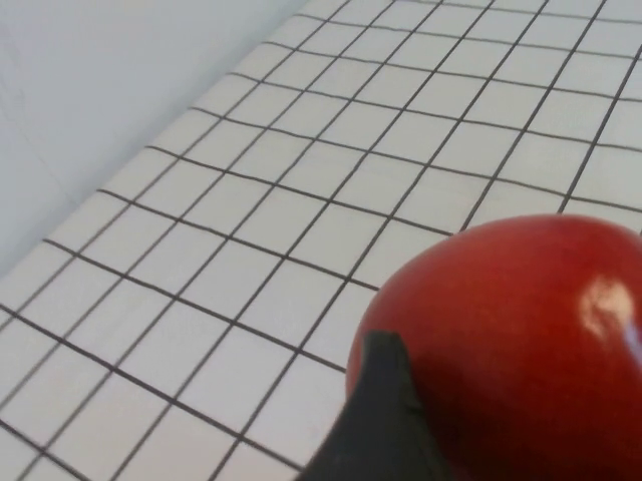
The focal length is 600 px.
Input: How far away does the apple @ x=522, y=332 sit from the point where this was shot?
Output: 9.8 centimeters
Input: From where the camera stands, is point x=354, y=403 or point x=174, y=46 closer?
Output: point x=354, y=403
Input: Which of the two, point x=486, y=460 or point x=376, y=94, is further from the camera?
Output: point x=376, y=94
Input: From the camera's point of view, which is nearer: point x=123, y=113 or point x=114, y=290?
Output: point x=114, y=290
